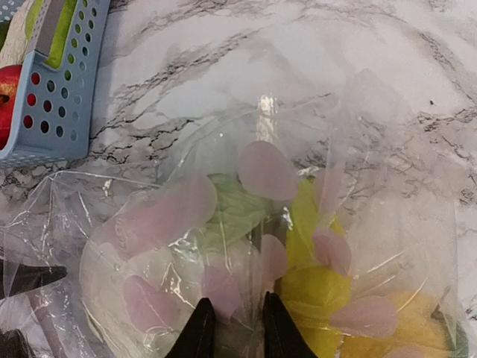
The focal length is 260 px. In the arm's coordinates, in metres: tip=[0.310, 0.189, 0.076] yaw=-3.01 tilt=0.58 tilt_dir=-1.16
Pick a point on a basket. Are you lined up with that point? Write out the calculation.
Basket: pixel (50, 130)
Going straight down, the gripper lands at: (238, 305)
Offset right in the picture ≈ -0.131 m
Offset up in the picture ≈ 0.089 m
Picture right, in the arm's axes = (cos(yaw), sin(yaw)) = (cos(-3.01), sin(-3.01)) = (-0.991, -0.131)
Picture up, in the arm's axes = (-sin(yaw), cos(yaw)) = (0.131, -0.991)
Move = offset right * picture right + offset up * picture up = -0.131 * (-0.991, -0.131) + 0.089 * (0.131, -0.991) = (0.141, -0.071) m
Target = tip + move = (0.310, 0.189) + (0.141, -0.071) = (0.451, 0.118) m
Length of the move = sqrt(0.141^2 + (-0.071)^2) = 0.158 m
Lined up (within 0.02 m)? 0.158 >= 0.02, so no
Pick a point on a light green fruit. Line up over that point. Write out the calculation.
Light green fruit: pixel (55, 59)
Going straight down, the gripper lands at: (238, 305)
Offset right in the picture ≈ -0.132 m
Offset up in the picture ≈ 0.140 m
Picture right, in the arm's axes = (cos(yaw), sin(yaw)) = (cos(-3.01), sin(-3.01)) = (-0.991, -0.131)
Picture up, in the arm's axes = (-sin(yaw), cos(yaw)) = (0.131, -0.991)
Move = offset right * picture right + offset up * picture up = -0.132 * (-0.991, -0.131) + 0.140 * (0.131, -0.991) = (0.149, -0.121) m
Target = tip + move = (0.310, 0.189) + (0.149, -0.121) = (0.459, 0.068) m
Length of the move = sqrt(0.149^2 + (-0.121)^2) = 0.192 m
Lined up to begin with (within 0.02 m)? 0.192 >= 0.02, so no
